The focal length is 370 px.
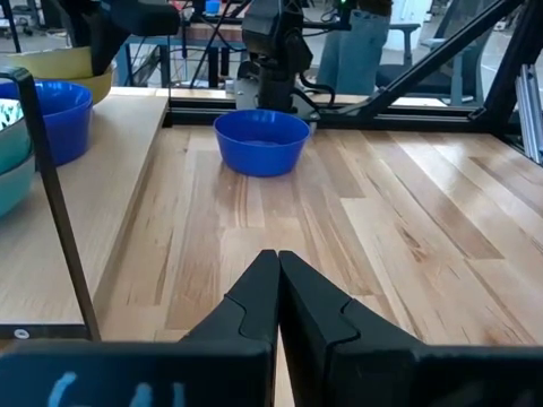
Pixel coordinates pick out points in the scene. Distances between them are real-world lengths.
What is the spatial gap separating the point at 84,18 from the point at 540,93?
639mm

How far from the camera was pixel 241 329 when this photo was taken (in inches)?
2.38

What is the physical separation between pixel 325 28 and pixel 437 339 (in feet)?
5.15

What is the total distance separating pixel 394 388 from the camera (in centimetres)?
4.3

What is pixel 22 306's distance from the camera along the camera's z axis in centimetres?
19.9

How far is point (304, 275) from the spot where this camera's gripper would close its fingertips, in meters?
0.02

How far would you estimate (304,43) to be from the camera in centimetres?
52.8

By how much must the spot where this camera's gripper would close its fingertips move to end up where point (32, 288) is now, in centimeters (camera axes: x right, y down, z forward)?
(-14.8, 3.2, 10.1)

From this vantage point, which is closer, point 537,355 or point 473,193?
point 537,355

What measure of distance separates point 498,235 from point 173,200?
338 millimetres

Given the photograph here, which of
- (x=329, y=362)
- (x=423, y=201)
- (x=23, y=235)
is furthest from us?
(x=423, y=201)

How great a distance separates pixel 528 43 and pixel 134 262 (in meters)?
0.63

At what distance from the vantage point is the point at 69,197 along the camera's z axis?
295mm

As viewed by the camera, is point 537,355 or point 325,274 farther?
point 325,274

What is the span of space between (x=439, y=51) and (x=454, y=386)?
616mm

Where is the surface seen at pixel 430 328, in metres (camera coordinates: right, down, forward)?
(0.117, 0.092, 0.276)

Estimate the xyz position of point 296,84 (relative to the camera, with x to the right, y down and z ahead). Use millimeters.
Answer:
(40, -194, 600)

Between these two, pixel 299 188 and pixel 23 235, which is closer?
pixel 23 235

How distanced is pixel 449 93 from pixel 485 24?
5.981 ft

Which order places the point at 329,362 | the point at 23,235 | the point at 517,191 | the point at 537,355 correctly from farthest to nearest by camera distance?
the point at 517,191 > the point at 23,235 > the point at 329,362 > the point at 537,355

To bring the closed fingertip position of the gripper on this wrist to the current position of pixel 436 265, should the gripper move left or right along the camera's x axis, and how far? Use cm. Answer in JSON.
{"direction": "right", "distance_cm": 14.4}

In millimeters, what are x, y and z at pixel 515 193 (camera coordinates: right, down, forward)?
(299, -12, 467)

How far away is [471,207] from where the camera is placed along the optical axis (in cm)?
43.1

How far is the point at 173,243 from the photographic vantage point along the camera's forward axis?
32.8 cm

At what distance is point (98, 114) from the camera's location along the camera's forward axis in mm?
449

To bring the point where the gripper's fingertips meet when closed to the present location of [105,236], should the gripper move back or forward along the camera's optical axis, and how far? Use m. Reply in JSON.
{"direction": "forward", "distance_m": 0.149}

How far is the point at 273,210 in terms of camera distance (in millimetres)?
388
